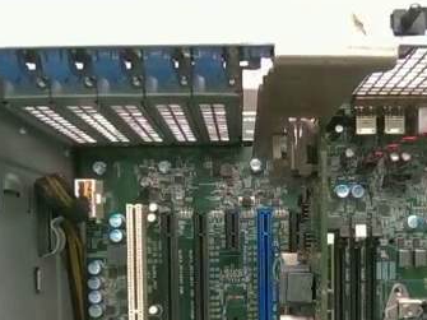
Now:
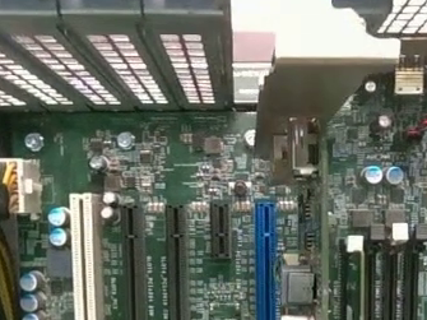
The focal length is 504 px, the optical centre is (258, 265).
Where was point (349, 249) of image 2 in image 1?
[324, 243]
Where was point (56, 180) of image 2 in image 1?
[114, 195]
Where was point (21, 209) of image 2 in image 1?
[93, 215]
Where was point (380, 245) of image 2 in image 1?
[348, 241]
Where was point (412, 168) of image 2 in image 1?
[371, 186]
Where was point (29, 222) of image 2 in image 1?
[94, 225]
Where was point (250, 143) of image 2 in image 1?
[254, 168]
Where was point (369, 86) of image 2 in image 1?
[337, 128]
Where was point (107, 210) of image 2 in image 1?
[152, 216]
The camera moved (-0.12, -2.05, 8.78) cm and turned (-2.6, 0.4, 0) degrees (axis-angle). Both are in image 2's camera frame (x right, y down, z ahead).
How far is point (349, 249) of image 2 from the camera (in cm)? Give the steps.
In image 1: (324, 243)
Lens distortion: small
With the camera's turn undone = (324, 243) rotated by (2.6, -0.4, 0) degrees = (321, 220)
Parallax in y = 220 − 249 = -29 px
Pixels from centre = 220 − 265 = -45 px
Depth = (focal length × move down − pixels from centre × move ahead) / parallax = (504 × (-2.05) − (-45) × 8.78) / (-29) = (-1033.2 − (-395.1)) / (-29) = -638.1 / (-29) = 22.0 cm
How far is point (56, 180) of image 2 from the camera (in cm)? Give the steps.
In image 1: (114, 195)
Lens distortion: small
With the camera's turn undone = (114, 195) rotated by (2.6, -0.4, 0) degrees = (109, 171)
Parallax in x = 109 − 56 = 53 px
Pixels from centre = 109 − 258 = -149 px
Depth = (focal length × move right − pixels from centre × move ahead) / parallax = (504 × (-0.12) − (-149) × 8.78) / 53 = (-60.48 − (-1308.22)) / 53 = 1247.74 / 53 = 23.5 cm
